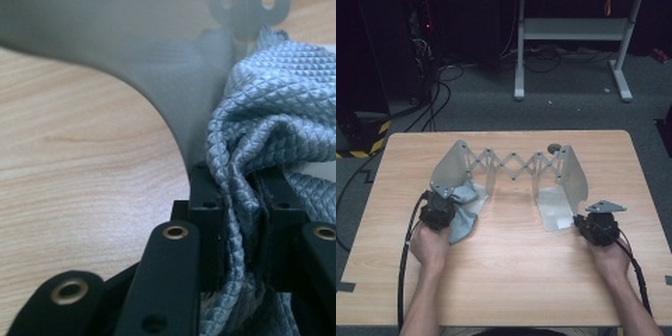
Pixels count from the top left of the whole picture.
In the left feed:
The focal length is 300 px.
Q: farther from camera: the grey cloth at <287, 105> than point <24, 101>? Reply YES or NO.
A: NO
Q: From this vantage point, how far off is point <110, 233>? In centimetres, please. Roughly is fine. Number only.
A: 14
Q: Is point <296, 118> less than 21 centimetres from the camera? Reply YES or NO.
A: YES
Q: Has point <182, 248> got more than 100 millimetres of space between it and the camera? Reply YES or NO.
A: NO
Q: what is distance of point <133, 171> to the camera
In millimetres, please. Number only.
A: 154
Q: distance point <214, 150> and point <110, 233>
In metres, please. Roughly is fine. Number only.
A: 0.07
